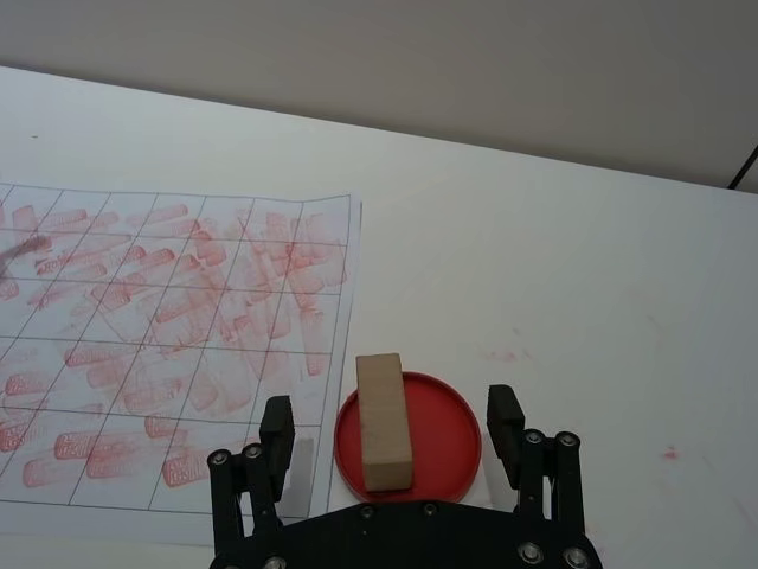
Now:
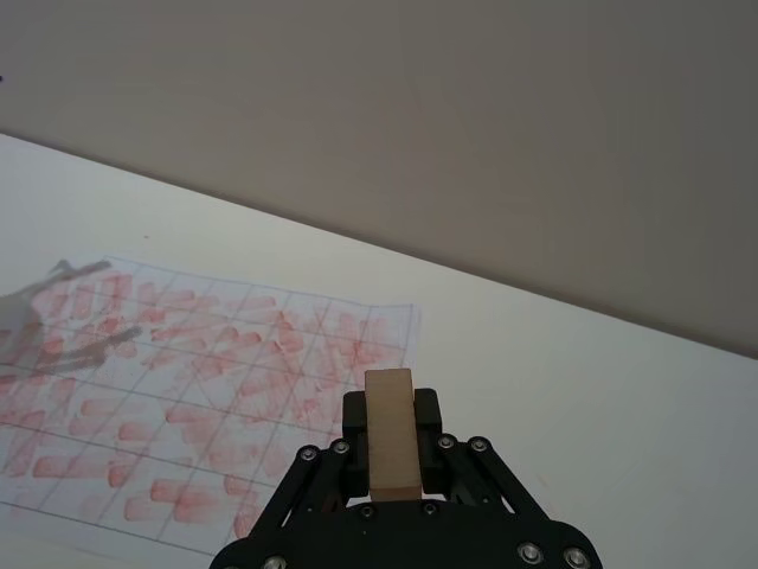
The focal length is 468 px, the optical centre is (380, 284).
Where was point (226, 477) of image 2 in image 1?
[147, 419]
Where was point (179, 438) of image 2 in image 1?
[84, 382]
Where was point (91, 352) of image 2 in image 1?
out of view
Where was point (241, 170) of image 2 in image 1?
[125, 57]
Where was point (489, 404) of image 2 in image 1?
[449, 295]
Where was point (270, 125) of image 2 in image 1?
out of view
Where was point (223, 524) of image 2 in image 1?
[149, 473]
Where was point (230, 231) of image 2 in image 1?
[123, 134]
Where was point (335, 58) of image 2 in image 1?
out of view
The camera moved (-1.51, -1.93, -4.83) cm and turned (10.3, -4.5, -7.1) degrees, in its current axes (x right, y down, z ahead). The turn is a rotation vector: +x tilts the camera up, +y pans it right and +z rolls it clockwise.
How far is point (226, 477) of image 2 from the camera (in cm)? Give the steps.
In image 1: (147, 419)
Lens distortion: small
Without the rotation = (147, 419) rotated by (-10.3, 4.5, 7.1) degrees = (158, 479)
Disparity in x = 158 − 226 = -68 px
Pixels from centre = 158 − 380 = -222 px
Depth = (focal length × move right − pixels from centre × move ahead) / disparity = (468 × (-1.51) − (-222) × (-4.83)) / (-68) = (-706.68 − 1072.26) / (-68) = -1778.94 / (-68) = 26.2 cm
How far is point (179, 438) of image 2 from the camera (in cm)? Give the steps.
In image 1: (84, 382)
Lens distortion: small
Without the rotation = (84, 382) rotated by (-10.3, 4.5, 7.1) degrees = (106, 431)
Disparity in x = 106 − 179 = -73 px
Pixels from centre = 106 − 380 = -274 px
Depth = (focal length × move right − pixels from centre × move ahead) / disparity = (468 × (-1.51) − (-274) × (-4.83)) / (-73) = (-706.68 − 1323.42) / (-73) = -2030.1 / (-73) = 27.8 cm
